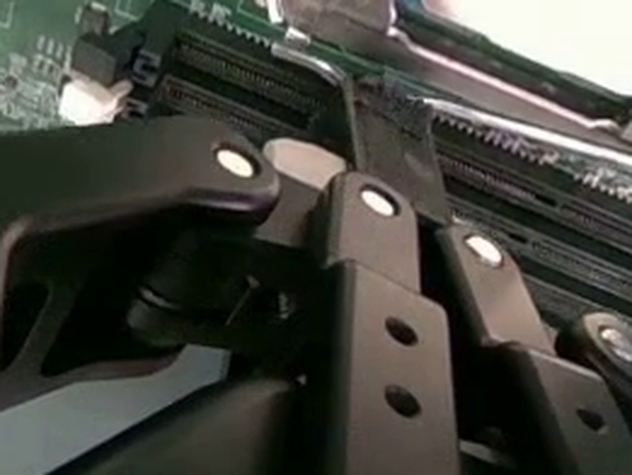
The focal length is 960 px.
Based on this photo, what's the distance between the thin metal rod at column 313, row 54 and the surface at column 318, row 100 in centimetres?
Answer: 0.8 cm
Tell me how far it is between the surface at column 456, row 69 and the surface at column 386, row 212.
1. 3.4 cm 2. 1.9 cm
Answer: 1
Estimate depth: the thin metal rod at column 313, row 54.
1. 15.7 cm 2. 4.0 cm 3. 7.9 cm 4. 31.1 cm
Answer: 1
